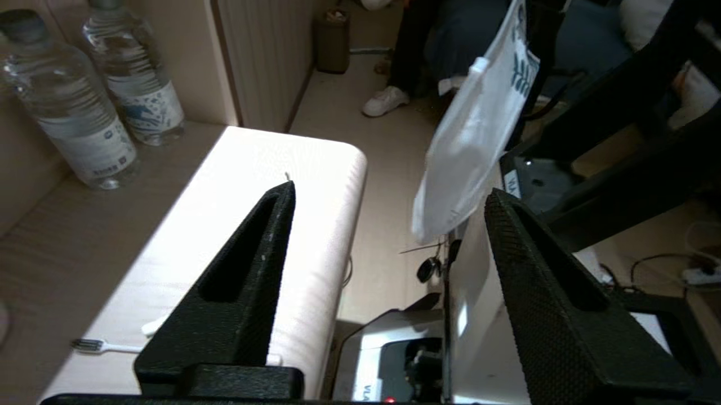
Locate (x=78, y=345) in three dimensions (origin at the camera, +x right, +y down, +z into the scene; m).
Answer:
(-0.248, 0.121, 0.314)

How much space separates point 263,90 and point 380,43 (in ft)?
4.247

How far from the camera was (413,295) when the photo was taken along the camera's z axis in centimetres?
122.3

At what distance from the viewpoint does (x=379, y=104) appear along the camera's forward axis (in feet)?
5.950

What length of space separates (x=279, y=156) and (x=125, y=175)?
7.37 inches

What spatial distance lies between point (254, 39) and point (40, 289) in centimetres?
88.3

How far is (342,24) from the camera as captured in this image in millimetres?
1820

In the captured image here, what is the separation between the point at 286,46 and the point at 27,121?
3.820ft

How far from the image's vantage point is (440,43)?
135.4 cm

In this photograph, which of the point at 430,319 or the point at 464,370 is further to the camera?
the point at 430,319

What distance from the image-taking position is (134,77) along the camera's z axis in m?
0.417

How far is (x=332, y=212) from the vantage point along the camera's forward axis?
43.8 centimetres

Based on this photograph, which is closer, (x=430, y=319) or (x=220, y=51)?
(x=220, y=51)

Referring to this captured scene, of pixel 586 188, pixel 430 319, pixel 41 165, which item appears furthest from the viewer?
pixel 430 319

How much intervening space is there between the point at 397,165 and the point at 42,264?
4.540ft

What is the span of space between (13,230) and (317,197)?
33.0 centimetres

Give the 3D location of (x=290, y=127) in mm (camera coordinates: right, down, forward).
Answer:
(-337, -378, 1725)

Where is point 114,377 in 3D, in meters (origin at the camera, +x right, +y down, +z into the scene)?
(-0.207, 0.143, 0.300)

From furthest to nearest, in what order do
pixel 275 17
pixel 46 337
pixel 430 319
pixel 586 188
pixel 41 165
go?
pixel 275 17 → pixel 430 319 → pixel 41 165 → pixel 46 337 → pixel 586 188

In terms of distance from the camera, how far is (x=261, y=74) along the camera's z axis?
1.141 meters

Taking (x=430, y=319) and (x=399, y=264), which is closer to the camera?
(x=430, y=319)

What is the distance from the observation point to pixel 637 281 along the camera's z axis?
4.301 ft

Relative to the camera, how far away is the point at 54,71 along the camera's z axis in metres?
0.341
